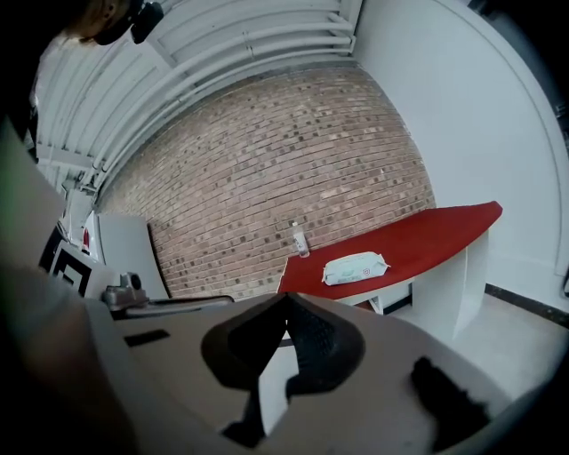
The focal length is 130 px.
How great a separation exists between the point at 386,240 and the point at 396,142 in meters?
0.950

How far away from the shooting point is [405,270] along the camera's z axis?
30.9 centimetres

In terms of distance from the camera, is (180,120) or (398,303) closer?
(398,303)

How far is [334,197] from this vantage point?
36.13 inches

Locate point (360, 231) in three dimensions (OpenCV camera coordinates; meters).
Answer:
(0.534, 0.037, 0.910)

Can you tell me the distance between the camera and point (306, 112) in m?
0.908

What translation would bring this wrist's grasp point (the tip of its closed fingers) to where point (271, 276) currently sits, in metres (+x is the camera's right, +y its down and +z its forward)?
(-0.112, 0.327, 0.863)

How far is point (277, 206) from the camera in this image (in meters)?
0.949

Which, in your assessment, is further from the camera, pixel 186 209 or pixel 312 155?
pixel 186 209

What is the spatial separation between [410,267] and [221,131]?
149.2cm

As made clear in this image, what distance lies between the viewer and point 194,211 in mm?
1001

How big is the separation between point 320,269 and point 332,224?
1.533ft

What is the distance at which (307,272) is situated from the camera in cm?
56.4

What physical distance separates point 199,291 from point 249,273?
56.1 centimetres

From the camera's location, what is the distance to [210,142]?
97.2cm

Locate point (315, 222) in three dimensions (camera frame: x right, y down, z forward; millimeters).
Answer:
(196, -27, 933)

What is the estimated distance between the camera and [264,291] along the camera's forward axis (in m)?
0.978

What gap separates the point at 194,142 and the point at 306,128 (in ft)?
3.346

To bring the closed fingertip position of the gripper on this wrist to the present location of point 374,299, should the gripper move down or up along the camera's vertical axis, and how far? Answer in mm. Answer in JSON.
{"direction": "down", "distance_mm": 194}

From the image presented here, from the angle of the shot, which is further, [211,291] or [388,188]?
[211,291]

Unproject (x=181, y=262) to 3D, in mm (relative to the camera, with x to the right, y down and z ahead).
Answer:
(-974, 334, 1029)

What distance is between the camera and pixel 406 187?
2.847 ft

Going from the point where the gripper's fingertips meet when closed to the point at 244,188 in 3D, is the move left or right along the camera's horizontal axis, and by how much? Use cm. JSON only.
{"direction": "left", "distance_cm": 31.3}

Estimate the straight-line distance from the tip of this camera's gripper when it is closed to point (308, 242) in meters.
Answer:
0.851

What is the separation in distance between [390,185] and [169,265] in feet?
6.910
